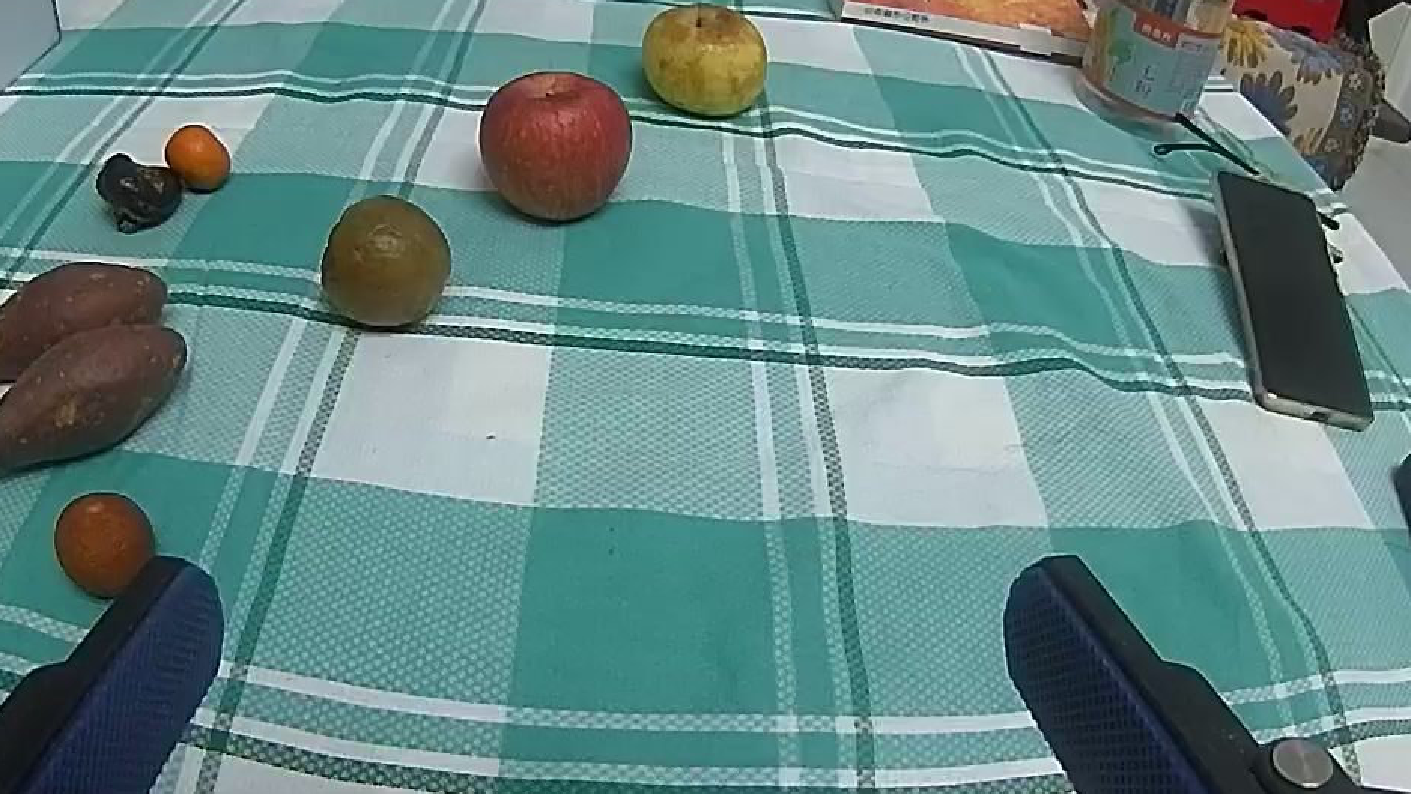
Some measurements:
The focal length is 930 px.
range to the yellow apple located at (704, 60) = 47.3 cm
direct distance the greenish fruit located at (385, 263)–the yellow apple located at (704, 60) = 22.4 cm
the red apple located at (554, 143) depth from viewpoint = 38.2 cm
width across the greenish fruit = 4.8 cm
